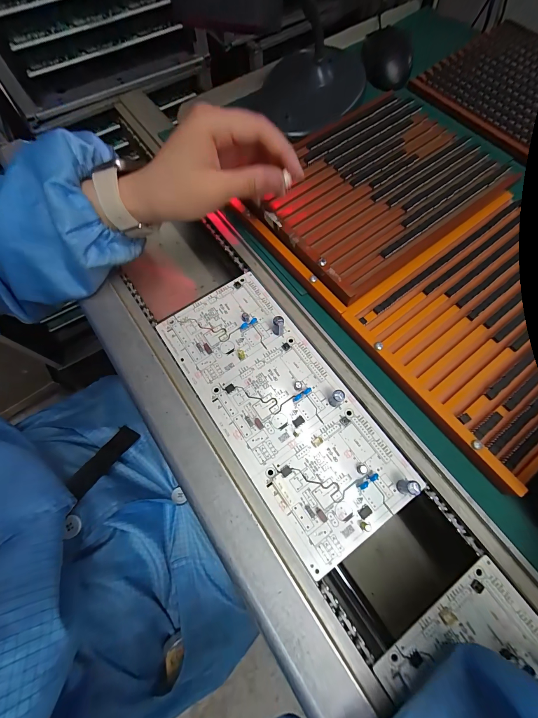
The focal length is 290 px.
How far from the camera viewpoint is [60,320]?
3.034 feet

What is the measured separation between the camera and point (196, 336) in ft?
0.919

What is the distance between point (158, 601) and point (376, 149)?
52.7 centimetres

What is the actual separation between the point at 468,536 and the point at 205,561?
27.5 cm

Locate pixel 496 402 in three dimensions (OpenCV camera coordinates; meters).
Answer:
(0.179, 0.034, 0.228)

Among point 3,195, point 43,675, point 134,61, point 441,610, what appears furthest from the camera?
point 134,61

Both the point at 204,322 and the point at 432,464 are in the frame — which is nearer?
the point at 432,464

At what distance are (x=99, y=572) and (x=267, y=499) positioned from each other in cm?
17.9

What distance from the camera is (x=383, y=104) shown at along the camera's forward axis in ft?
1.094

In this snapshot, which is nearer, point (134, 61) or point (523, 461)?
point (523, 461)

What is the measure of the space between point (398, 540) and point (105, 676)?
0.996ft

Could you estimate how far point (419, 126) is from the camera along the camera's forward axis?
1.065 feet

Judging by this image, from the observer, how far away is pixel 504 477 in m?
0.206

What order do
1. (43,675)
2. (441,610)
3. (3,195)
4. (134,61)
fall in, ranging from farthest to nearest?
(134,61)
(3,195)
(441,610)
(43,675)

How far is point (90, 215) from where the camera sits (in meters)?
0.234

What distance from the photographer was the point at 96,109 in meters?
0.475

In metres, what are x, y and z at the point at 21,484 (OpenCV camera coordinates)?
(-0.172, 0.088, 0.203)

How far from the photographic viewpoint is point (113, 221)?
0.245 meters

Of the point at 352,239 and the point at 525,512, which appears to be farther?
the point at 352,239

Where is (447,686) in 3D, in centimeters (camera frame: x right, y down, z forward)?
(10.1, 18.4, 16.4)

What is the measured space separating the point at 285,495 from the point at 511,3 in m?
0.801

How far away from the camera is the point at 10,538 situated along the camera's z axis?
177 mm

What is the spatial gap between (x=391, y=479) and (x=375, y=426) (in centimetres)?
4.3
